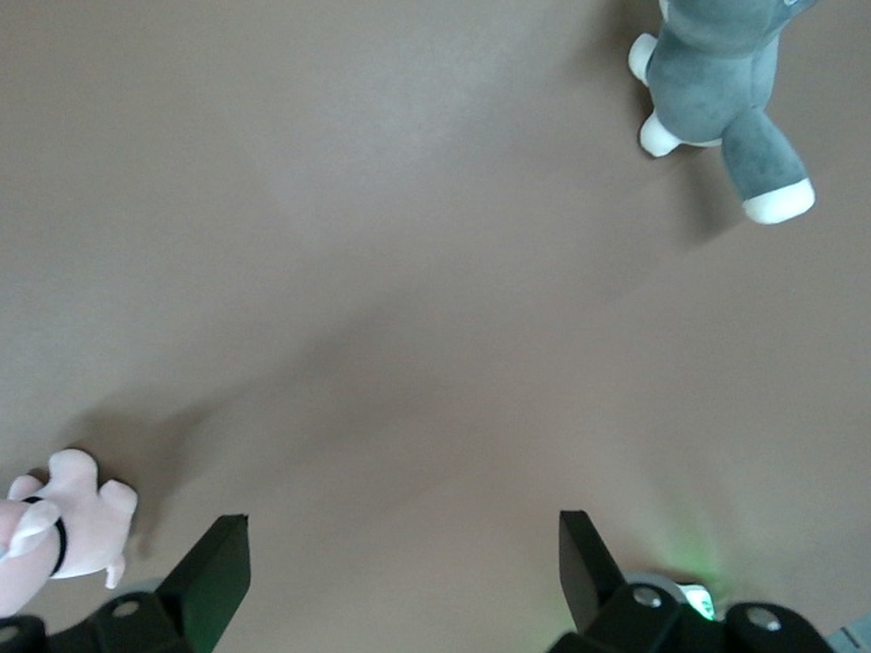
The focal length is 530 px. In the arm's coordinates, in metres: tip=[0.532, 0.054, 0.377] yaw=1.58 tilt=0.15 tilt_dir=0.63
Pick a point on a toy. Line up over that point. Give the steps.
Toy: at (709, 68)
Going straight down, the gripper lands at: (390, 299)
Gap right in the picture: about 0.259 m
Gap up in the picture: about 0.199 m
Picture right, in the arm's axes = (cos(yaw), sin(yaw)) = (cos(1.58), sin(1.58)) = (-0.009, 1.000)
Picture up, in the arm's axes = (-sin(yaw), cos(yaw)) = (-1.000, -0.009)
Move = gap right * picture right + gap up * picture up = 0.259 * (-0.009, 1.000) + 0.199 * (-1.000, -0.009) = (-0.201, 0.257) m
Target = tip + move = (0.532, 0.054) + (-0.201, 0.257) = (0.331, 0.311) m
Distance to move = sqrt((-0.201)^2 + 0.257^2) = 0.326 m
Lined up before the move (within 0.02 m)? 0.326 >= 0.02, so no
